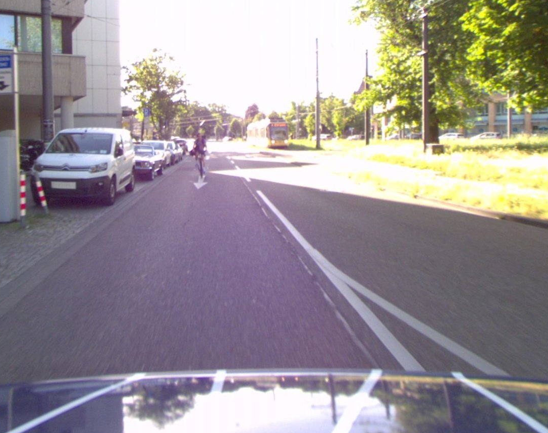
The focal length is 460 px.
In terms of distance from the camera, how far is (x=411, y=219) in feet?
31.1

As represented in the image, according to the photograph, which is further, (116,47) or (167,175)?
(116,47)

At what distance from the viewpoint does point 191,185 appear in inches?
612

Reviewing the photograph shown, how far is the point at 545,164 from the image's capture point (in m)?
16.1

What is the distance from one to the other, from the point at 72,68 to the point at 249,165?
1052cm

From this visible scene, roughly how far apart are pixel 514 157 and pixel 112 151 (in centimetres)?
1606

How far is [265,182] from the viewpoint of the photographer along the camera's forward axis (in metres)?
16.2

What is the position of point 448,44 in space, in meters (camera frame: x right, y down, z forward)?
(8.36, -8.39, 22.26)

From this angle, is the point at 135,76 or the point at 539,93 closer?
the point at 539,93

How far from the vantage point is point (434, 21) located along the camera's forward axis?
77.8ft

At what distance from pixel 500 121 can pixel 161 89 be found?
192 ft

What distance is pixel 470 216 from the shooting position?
978 centimetres

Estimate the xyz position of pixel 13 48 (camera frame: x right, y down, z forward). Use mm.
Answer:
(-12400, -7909, 19568)

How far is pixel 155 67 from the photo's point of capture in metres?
55.2

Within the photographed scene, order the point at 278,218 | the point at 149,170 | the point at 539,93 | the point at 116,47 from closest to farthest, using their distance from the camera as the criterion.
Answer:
the point at 278,218, the point at 149,170, the point at 539,93, the point at 116,47

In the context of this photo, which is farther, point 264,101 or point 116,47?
point 264,101

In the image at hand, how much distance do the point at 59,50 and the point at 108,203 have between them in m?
15.0

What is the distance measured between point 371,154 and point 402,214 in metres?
17.5

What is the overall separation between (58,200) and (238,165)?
15.8m

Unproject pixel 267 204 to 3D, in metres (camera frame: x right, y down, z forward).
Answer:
(-0.20, -0.35, 11.14)

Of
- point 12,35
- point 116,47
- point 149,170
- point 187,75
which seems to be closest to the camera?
point 149,170

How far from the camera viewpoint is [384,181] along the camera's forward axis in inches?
552

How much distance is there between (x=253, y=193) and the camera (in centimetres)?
1334
